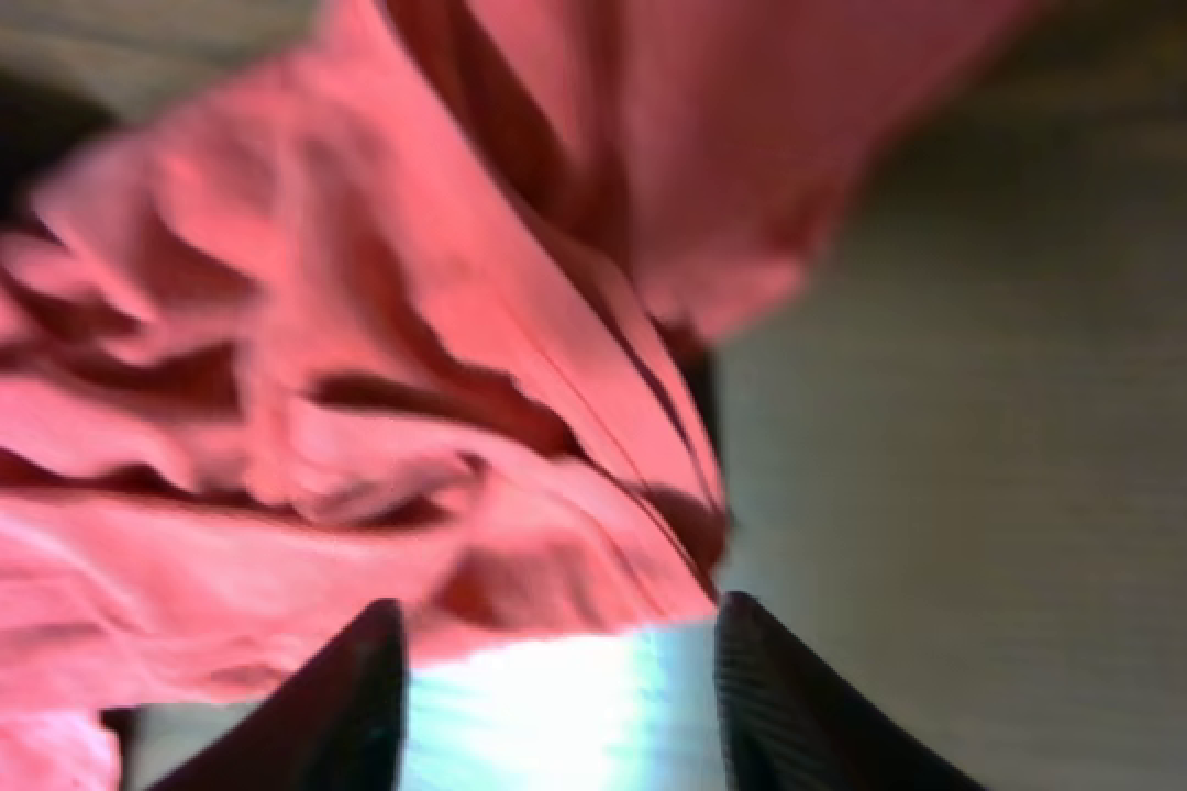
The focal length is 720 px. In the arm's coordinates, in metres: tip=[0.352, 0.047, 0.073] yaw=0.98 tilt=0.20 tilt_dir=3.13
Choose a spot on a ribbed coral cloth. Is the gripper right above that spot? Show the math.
Ribbed coral cloth: pixel (278, 394)
Going straight down, the gripper lands at: (588, 478)
Error right in the image ≈ -0.059 m
Error up in the image ≈ 0.022 m
Image right, in the arm's axes = (cos(yaw), sin(yaw)) = (cos(0.98), sin(0.98)) = (0.557, 0.830)
Image up, in the arm's axes = (-sin(yaw), cos(yaw)) = (-0.830, 0.557)
Move = error right × image right + error up × image up = -0.059 × (0.557, 0.830) + 0.022 × (-0.830, 0.557) = (-0.051, -0.037) m
Target = tip + move = (0.352, 0.047) + (-0.051, -0.037) = (0.301, 0.010) m
Length of the move = √((-0.051)² + (-0.037)²) = 0.063 m
Lined up (within 0.02 m)? 0.063 ≥ 0.02, so no
